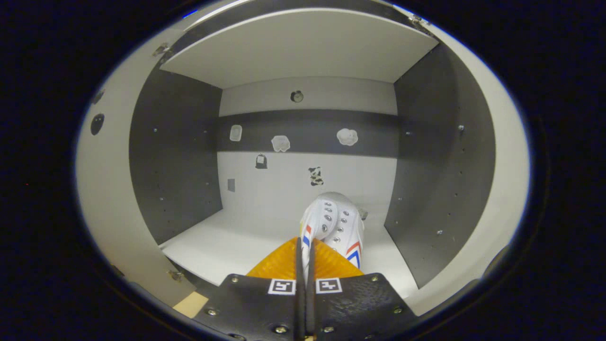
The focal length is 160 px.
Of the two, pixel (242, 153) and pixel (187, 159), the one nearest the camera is pixel (187, 159).
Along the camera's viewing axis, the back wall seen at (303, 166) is 371 mm out.
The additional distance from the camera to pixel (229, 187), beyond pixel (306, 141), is 63 mm.
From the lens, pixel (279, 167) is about 382 mm away.
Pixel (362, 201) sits 361 mm from the camera.
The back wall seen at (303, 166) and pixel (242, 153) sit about 172 mm from each other.
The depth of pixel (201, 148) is 333 mm.
